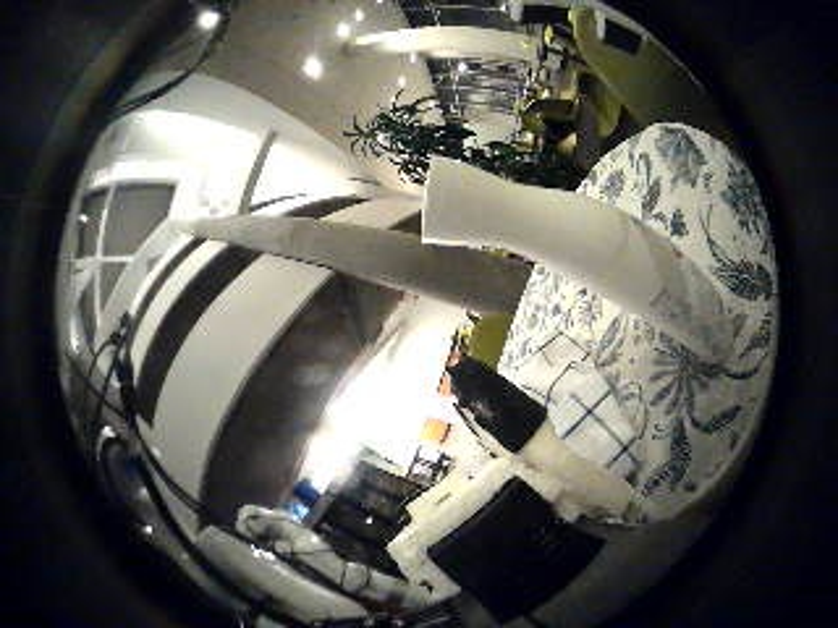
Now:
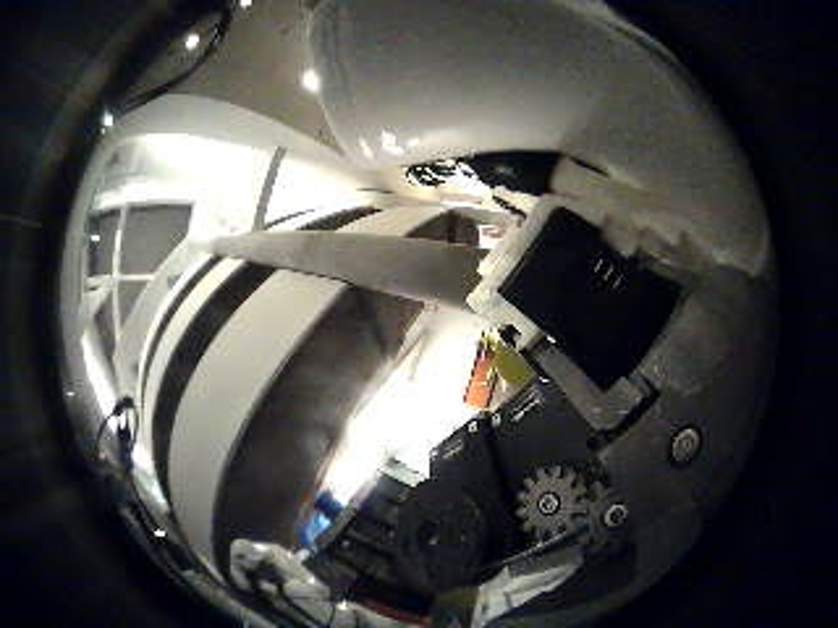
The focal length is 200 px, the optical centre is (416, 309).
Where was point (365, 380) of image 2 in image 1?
[346, 364]
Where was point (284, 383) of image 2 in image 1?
[269, 365]
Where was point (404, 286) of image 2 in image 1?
[387, 276]
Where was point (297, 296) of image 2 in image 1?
[282, 281]
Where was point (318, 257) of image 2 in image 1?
[303, 244]
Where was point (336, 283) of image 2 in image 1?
[320, 270]
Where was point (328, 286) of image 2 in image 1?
[313, 273]
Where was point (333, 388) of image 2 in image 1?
[314, 372]
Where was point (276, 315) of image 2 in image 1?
[261, 298]
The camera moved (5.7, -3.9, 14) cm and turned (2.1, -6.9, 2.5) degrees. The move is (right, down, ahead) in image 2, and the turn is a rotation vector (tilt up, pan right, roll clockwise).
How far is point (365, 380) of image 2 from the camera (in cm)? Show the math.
Same point in image 1: (346, 364)
Lens distortion: small
Corrected for the turn = (346, 364) rotated by (-2.1, 6.9, -2.5) degrees = (374, 372)
Disparity in x = 374 - 365 = 9 px, too small to triangulate
Estimated depth ≈ 297.6 cm
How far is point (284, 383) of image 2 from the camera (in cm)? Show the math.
Same point in image 1: (269, 365)
Lens distortion: too large to triangulate
Estimated depth ≈ 157.3 cm
